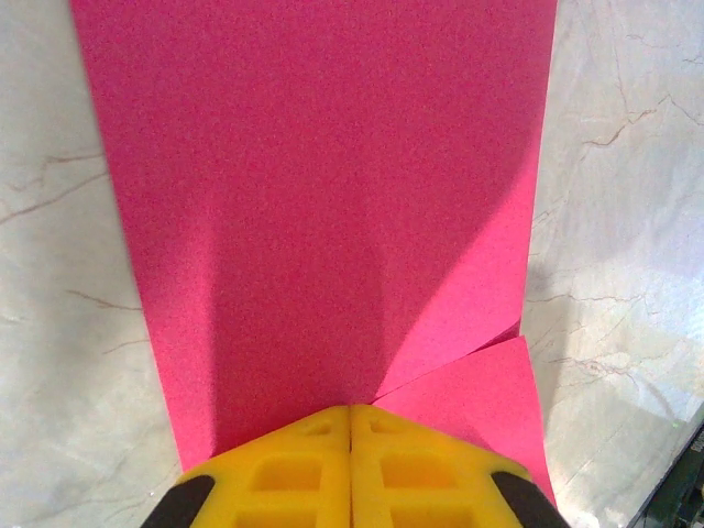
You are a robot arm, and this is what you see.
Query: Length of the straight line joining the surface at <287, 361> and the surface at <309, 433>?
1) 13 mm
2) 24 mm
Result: 1
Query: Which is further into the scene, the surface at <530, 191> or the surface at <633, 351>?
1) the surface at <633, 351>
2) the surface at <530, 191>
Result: 1
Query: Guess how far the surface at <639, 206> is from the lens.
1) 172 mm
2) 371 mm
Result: 1
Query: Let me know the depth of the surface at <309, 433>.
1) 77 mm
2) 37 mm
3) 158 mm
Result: 1
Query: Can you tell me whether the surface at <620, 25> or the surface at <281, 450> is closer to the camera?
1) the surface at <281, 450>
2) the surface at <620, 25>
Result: 1
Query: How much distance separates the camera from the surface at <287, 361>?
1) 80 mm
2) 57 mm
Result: 1
